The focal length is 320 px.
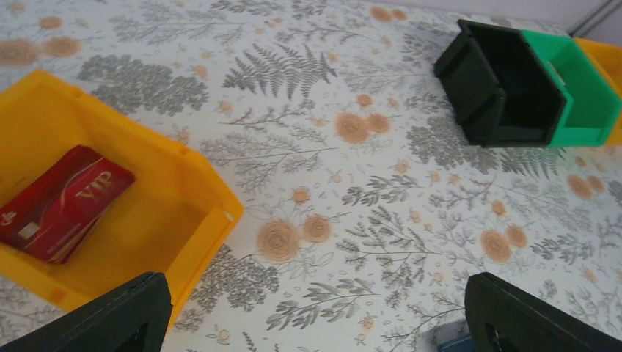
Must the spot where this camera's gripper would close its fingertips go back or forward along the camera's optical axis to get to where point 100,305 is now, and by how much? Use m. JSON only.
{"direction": "back", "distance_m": 0.025}

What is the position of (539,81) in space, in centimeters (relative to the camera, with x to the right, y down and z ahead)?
(32.2, -13.3, 44.5)

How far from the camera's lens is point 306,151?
0.361 metres

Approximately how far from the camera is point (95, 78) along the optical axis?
33.0 cm

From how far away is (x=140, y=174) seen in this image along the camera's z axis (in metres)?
0.283

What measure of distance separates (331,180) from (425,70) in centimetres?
27.2

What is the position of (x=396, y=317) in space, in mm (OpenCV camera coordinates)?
(80, 135, 299)

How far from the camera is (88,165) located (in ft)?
0.870

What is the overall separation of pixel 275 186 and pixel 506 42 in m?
0.429

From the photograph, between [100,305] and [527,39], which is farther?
[527,39]

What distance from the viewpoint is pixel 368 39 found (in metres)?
0.493

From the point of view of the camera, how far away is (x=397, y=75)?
471 millimetres

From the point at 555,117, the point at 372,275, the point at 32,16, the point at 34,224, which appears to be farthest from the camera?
the point at 555,117

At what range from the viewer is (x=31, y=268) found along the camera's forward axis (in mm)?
175

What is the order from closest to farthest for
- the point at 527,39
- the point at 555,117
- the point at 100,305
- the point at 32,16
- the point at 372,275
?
1. the point at 100,305
2. the point at 372,275
3. the point at 32,16
4. the point at 555,117
5. the point at 527,39

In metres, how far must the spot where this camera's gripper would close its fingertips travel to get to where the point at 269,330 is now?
0.198

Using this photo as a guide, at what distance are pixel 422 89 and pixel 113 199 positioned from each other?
1.370ft

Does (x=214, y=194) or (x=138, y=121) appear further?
(x=138, y=121)

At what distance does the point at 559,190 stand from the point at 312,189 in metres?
0.372

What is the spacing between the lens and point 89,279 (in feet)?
0.799

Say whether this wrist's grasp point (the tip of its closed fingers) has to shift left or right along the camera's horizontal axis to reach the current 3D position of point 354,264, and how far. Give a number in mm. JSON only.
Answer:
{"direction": "right", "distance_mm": 40}

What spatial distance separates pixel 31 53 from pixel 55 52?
0.019 m

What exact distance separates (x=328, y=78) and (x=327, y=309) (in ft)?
0.945

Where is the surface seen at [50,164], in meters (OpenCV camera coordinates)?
(-0.223, -0.009, 0.266)

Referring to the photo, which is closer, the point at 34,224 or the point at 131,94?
the point at 34,224

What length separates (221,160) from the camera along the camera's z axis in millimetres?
325

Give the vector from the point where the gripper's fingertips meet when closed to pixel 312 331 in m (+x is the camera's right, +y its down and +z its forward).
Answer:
(-0.002, 0.100, 0.178)
